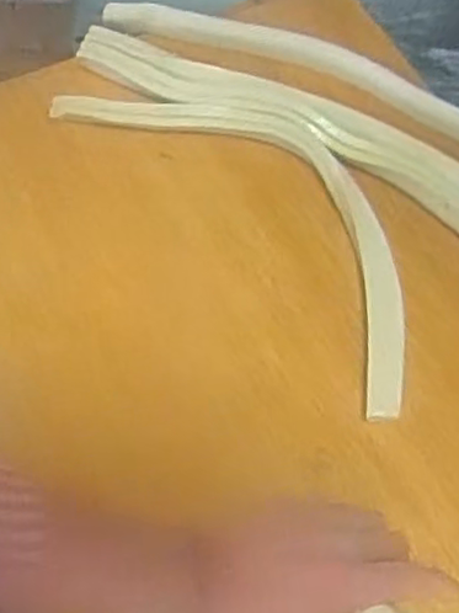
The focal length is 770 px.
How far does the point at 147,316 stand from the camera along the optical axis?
53.7 cm

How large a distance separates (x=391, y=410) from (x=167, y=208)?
0.218m

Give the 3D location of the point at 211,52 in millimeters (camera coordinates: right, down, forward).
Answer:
(-15, -201, 600)

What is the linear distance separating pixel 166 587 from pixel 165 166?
314 millimetres

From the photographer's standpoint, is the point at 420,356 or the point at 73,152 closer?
the point at 420,356

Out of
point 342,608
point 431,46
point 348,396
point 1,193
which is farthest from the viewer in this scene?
point 431,46

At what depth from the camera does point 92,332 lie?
20.87 inches

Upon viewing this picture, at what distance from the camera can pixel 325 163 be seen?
566 mm

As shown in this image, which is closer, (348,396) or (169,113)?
(348,396)

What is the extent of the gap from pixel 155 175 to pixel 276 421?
0.686ft

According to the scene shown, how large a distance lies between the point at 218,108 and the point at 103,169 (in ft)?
0.324

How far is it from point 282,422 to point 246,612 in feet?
0.461

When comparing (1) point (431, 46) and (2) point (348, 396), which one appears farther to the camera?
(1) point (431, 46)

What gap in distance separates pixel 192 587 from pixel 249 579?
0.093ft

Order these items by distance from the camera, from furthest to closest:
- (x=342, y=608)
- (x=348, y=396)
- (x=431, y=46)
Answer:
(x=431, y=46), (x=348, y=396), (x=342, y=608)

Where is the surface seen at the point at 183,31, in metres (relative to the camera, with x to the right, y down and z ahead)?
(-0.036, -0.219, 0.603)

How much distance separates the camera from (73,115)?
584 millimetres

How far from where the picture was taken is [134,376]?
0.519 metres

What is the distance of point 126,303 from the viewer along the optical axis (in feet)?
1.783

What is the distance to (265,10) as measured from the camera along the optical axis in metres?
0.645

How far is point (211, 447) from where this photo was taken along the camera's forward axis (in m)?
0.501

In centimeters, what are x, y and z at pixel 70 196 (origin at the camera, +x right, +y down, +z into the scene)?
(-11.9, -8.3, 57.1)

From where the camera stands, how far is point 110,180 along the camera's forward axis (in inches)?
22.72
